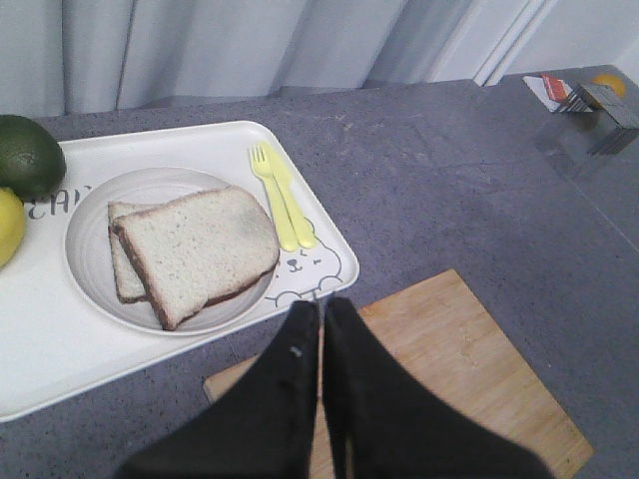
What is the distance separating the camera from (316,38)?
71.4 centimetres

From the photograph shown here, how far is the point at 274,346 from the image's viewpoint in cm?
9.5

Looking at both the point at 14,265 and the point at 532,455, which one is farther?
the point at 14,265

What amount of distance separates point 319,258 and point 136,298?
0.658ft

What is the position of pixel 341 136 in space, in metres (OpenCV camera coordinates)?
(0.031, -0.118, 0.714)

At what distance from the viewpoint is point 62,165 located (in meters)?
0.460

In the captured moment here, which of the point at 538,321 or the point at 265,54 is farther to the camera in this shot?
the point at 265,54

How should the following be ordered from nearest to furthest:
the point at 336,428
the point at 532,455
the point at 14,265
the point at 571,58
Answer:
the point at 532,455 < the point at 336,428 < the point at 14,265 < the point at 571,58

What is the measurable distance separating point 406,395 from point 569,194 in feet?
2.817

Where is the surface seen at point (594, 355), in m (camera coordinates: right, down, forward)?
(0.339, 0.171, 0.611)

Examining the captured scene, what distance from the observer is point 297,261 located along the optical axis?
53.4 cm

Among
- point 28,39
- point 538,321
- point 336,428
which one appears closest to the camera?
point 336,428

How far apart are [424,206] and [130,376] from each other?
43.4cm

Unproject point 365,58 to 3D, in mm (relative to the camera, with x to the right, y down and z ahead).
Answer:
(73, -253, 782)

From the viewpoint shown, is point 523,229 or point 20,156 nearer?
point 20,156

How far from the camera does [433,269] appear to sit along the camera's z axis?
60.8 centimetres

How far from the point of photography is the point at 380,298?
0.547 m

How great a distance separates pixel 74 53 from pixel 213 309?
0.996ft

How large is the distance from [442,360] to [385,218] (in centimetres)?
20.1

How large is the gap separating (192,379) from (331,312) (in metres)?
0.348

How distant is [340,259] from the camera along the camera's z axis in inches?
21.88

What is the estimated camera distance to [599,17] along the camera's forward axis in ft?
3.401

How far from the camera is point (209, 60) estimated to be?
64.8 cm
